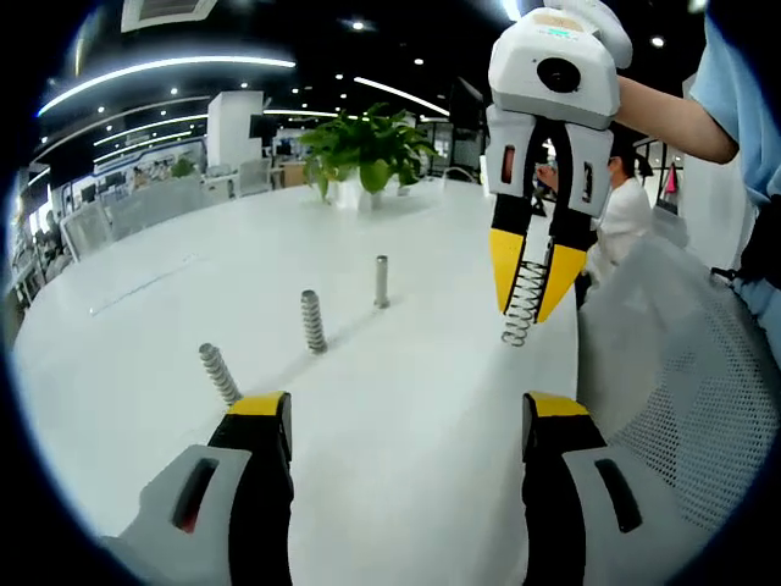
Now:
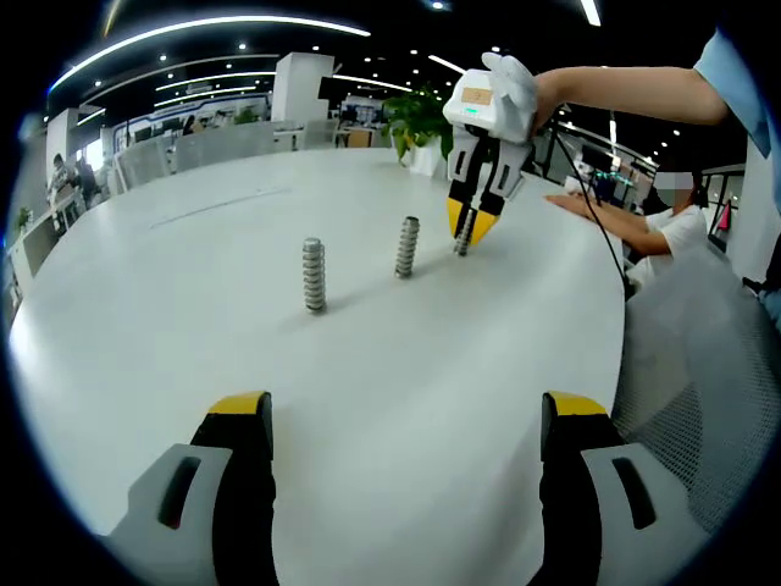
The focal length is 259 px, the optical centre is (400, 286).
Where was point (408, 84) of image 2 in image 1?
[337, 110]
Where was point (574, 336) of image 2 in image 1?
[514, 377]
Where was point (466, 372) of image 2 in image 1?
[386, 453]
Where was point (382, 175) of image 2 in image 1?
[306, 218]
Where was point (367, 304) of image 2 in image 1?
[281, 390]
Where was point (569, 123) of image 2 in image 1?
hidden
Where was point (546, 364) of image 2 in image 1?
[479, 423]
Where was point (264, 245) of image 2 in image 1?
[186, 331]
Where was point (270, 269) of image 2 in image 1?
[192, 359]
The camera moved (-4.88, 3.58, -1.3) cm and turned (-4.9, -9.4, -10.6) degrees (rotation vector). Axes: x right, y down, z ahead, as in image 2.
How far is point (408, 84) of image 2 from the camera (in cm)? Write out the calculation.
Match in image 1: (337, 110)
Lens distortion: too large to triangulate
Depth by eye ≈ 474.9 cm
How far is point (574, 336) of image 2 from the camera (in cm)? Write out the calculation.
Match in image 1: (514, 377)
Lens distortion: too large to triangulate
Depth by eye ≈ 20.5 cm
